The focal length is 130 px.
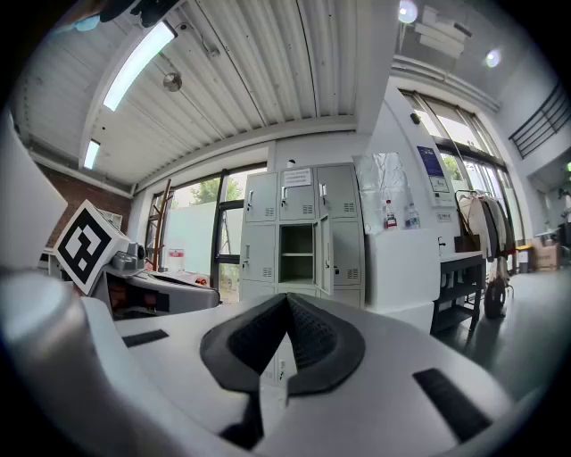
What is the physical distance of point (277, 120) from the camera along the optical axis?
1.60 metres

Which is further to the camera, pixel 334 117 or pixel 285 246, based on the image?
pixel 334 117

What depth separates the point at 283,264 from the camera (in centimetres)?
102.7

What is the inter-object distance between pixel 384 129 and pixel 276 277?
89.42 inches

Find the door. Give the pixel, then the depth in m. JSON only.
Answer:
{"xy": [325, 254], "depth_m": 0.722}

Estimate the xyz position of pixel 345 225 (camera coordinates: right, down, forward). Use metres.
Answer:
(0.402, -0.011, 0.870)

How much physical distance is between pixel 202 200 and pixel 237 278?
161.8 centimetres

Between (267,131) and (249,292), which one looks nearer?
(249,292)

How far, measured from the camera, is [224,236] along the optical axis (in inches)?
79.18

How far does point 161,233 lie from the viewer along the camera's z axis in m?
2.38

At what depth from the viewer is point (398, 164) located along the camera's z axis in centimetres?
87.2

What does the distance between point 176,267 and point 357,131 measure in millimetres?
2921

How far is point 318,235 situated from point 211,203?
211.4 centimetres

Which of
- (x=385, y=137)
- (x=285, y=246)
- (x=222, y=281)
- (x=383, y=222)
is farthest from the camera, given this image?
(x=222, y=281)

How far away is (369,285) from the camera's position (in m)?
0.77

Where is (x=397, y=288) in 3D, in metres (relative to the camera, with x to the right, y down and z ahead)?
(0.683, 0.381, 0.648)

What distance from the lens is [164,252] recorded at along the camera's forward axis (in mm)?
2301

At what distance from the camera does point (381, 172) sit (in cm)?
89.8
